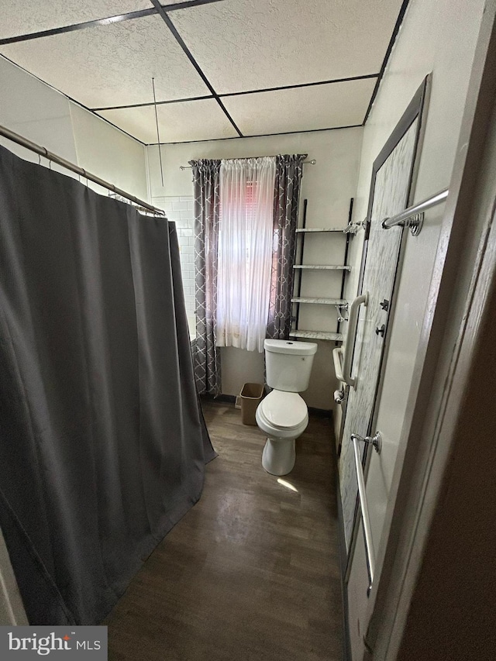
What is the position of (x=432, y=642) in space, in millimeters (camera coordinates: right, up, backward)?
(257, -434, -352)

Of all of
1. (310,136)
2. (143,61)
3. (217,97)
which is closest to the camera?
(143,61)

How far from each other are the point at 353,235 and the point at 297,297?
0.68 m

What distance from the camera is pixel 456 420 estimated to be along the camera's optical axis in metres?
0.30

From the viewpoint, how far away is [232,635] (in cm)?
105

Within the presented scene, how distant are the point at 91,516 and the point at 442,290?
145 centimetres

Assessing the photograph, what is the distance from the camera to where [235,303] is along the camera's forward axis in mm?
2406

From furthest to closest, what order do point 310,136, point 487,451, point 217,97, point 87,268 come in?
point 310,136
point 217,97
point 87,268
point 487,451

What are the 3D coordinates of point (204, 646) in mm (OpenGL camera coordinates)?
(-176, -1270, -1014)

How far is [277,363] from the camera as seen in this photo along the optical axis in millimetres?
2162

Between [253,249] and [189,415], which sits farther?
[253,249]

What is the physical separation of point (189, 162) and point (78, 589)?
284 centimetres

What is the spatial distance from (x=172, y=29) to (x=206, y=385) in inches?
97.9

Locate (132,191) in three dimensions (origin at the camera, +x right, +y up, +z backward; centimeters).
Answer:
(-105, 126, -229)

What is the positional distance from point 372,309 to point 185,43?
1.53 metres

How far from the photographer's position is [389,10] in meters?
1.00

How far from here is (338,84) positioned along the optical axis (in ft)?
4.72

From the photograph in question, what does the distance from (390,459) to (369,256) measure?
41.3 inches

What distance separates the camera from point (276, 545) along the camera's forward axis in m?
1.38

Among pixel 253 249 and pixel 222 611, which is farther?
pixel 253 249

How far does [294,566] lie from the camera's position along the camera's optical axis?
129 cm

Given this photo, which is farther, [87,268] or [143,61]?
[143,61]

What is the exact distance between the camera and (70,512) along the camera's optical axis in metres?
0.96
